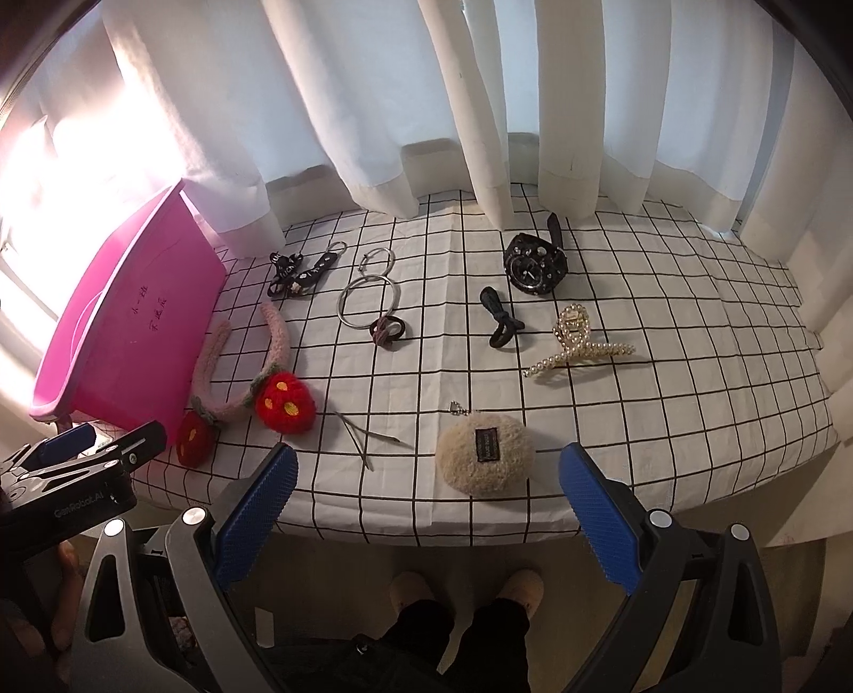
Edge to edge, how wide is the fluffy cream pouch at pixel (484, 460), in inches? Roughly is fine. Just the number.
3
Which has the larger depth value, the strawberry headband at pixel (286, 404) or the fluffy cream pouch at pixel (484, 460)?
strawberry headband
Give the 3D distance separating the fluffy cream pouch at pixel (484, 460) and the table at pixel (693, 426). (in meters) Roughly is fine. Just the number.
0.21
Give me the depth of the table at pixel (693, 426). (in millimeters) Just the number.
234
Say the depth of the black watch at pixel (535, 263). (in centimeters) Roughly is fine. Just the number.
30
